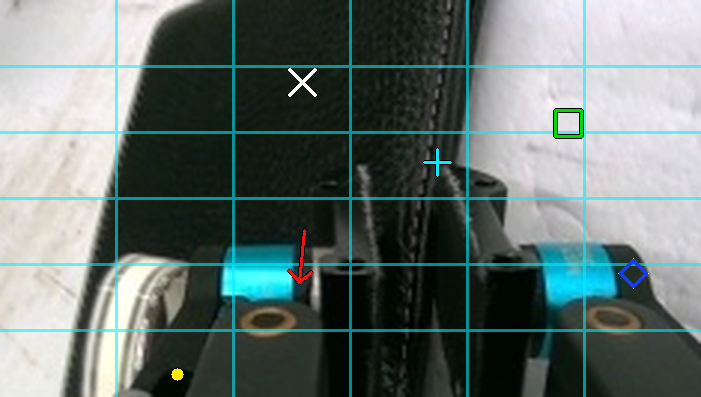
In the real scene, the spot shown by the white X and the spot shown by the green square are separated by 0.051 m, point to point.
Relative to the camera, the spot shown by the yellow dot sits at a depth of 0.076 m.
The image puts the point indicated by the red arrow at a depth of 0.090 m.
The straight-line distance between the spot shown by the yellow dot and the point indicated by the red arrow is 0.022 m.
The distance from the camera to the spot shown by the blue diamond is 0.083 m.
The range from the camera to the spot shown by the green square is 0.114 m.
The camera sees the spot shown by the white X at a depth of 0.132 m.
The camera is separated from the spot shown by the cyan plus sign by 0.104 m.
